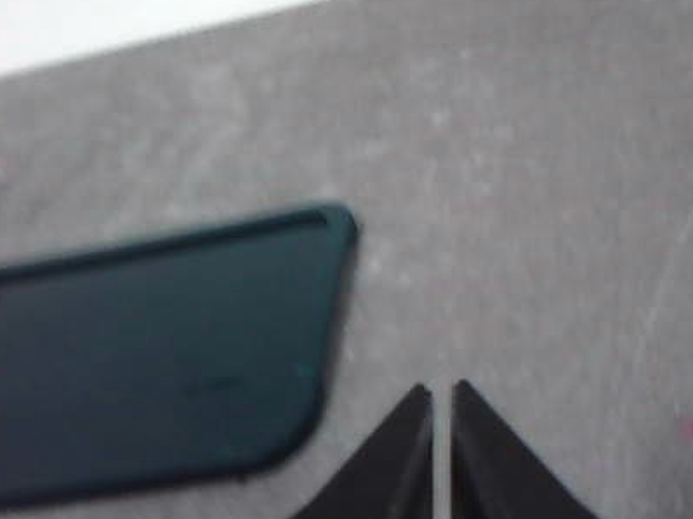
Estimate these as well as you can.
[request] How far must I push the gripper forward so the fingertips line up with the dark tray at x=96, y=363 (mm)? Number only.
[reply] 203
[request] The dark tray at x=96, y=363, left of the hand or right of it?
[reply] left
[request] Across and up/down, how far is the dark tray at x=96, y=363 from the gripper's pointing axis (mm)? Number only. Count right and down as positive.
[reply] (-154, 116)
